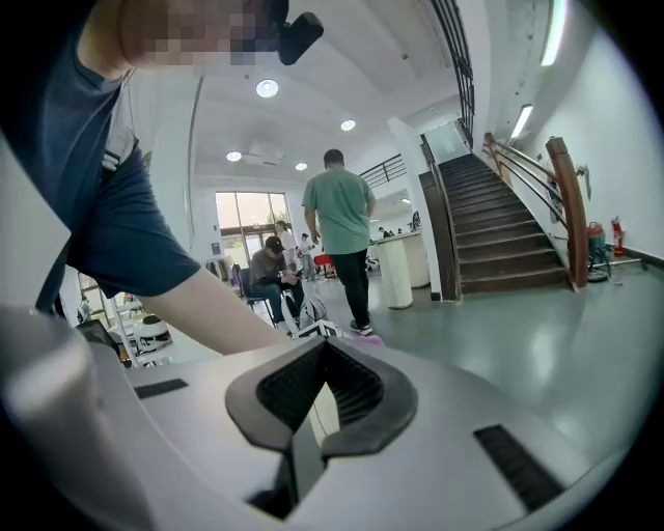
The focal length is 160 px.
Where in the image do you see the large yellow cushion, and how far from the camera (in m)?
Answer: This image doesn't seem to have a large yellow cushion in it.
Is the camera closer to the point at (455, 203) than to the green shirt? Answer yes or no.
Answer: no
